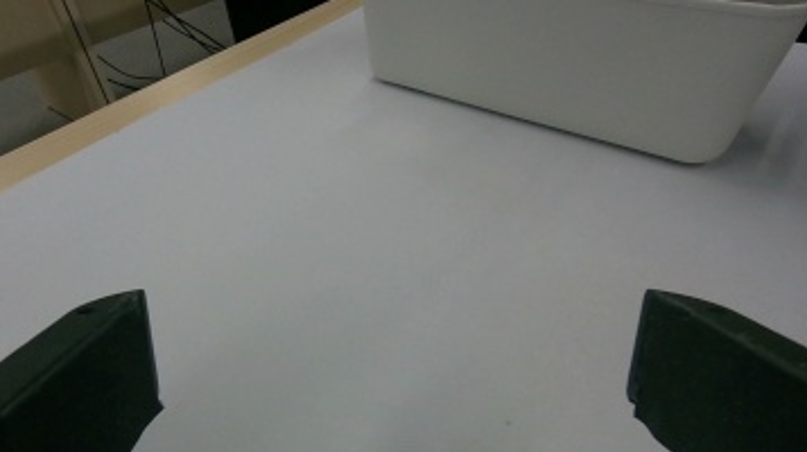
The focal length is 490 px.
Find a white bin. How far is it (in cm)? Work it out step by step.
Location: (640, 73)
Edge pixels: (394, 81), (767, 81)
Size in pixels = 767 - 394 = 373 px
True size ≈ 23.9 cm
Distance = focal length * true size / size in pixels = 490 * 23.9 / 373 = 31.4 cm
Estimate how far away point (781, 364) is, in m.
0.066
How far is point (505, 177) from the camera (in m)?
0.316
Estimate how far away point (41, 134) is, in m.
1.818
